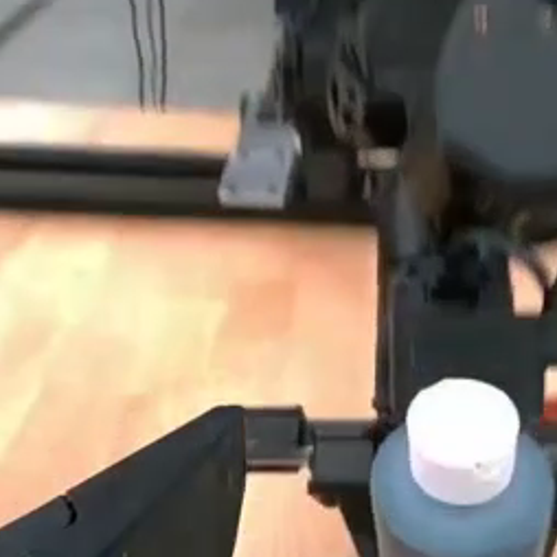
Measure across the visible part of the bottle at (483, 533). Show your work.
Real size ≈ 4.5 cm
Edges: (376, 533), (549, 533)
Apparent size = 549 − 376 = 173 px
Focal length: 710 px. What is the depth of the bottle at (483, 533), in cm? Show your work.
Distance = focal length × real size ÷ apparent size = 710 × 4.5 ÷ 173 = 18.5 cm
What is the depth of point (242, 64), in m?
2.725
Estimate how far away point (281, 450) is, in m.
0.253
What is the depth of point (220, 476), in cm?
9.3
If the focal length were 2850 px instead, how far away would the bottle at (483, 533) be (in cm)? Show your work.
Distance = focal length × real size ÷ apparent size = 2850 × 4.5 ÷ 173 = 74.1 cm
